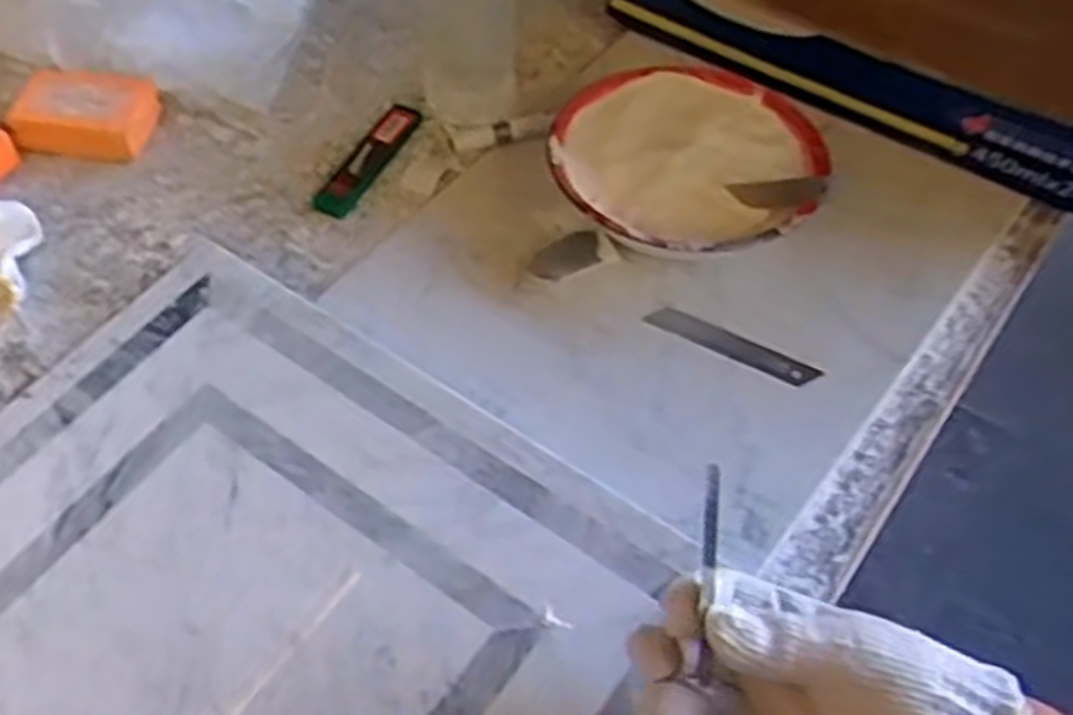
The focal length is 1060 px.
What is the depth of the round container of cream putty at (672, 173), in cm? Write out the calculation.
Opposite edges: (546, 161), (831, 161)
Real span: about 17.8 cm
Span in the image = 831 - 546 = 285 px
Distance from the camera = focal length * real span / span in the image = 1060 * 17.8 / 285 = 66.2 cm
